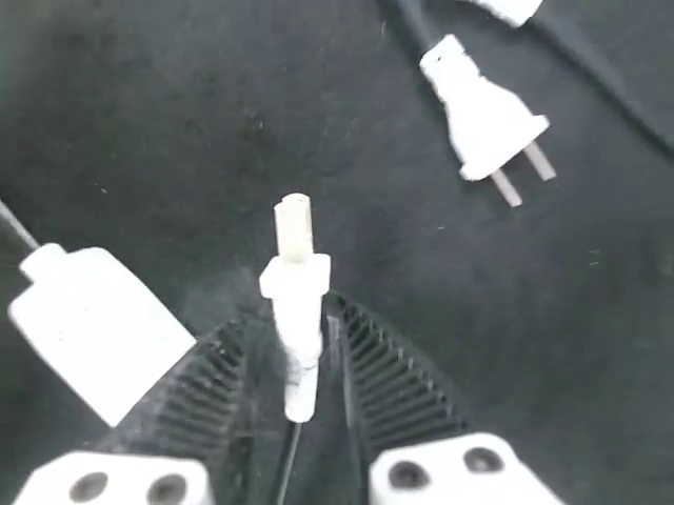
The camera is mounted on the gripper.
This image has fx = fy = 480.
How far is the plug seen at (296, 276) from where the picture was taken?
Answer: 10.5 centimeters
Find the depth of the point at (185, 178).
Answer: 14.3 centimeters
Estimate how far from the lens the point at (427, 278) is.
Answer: 15.5 centimeters
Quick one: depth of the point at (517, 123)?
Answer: 13.6 centimeters
